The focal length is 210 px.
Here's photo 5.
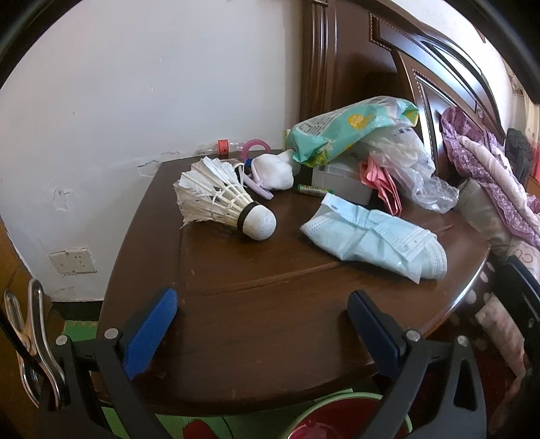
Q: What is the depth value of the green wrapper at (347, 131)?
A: Its depth is about 20.0 cm.
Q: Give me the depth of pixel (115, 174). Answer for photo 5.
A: Roughly 34.5 cm from the viewpoint.
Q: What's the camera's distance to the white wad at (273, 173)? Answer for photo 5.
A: Approximately 21.6 cm.
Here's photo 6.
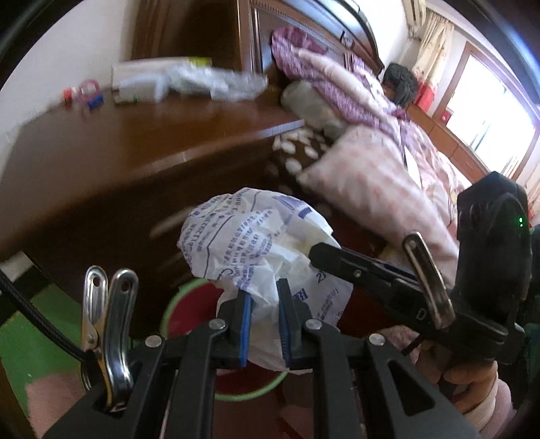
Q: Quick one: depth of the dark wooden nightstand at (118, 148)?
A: It's 14.7 cm away.
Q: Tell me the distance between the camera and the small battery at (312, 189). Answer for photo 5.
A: It's about 23.0 cm away.
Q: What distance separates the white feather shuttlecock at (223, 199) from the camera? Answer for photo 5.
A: It's 16.0 cm away.
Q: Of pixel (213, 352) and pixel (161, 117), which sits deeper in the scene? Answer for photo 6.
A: The more distant is pixel (161, 117).
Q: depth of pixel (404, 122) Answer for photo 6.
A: That's 61.6 cm.
